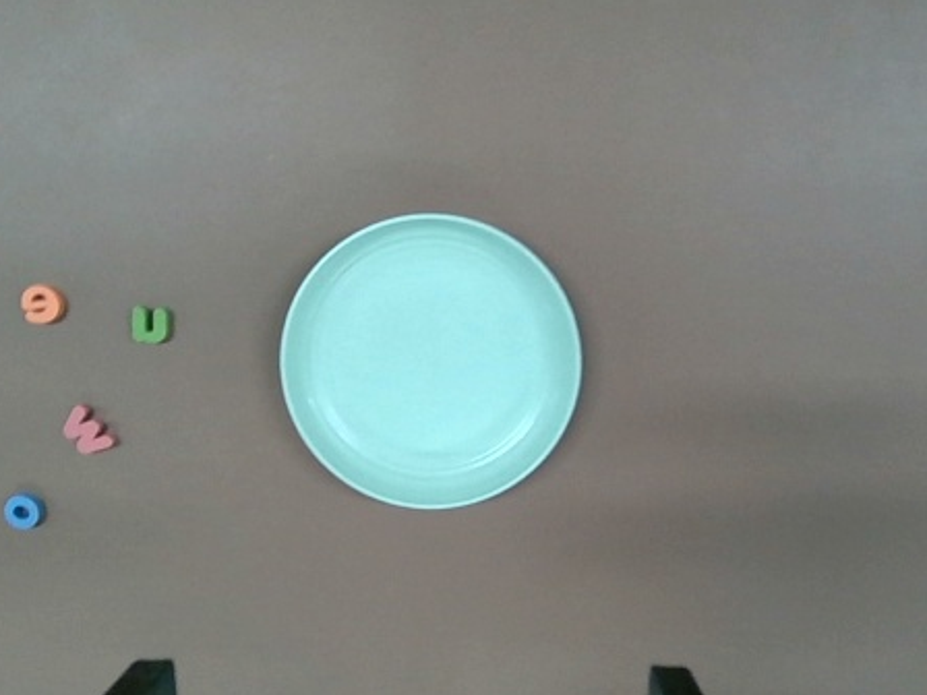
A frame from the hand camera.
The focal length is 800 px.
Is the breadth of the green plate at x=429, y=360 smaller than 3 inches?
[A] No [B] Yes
[A]
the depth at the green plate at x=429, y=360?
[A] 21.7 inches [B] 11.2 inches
[A]
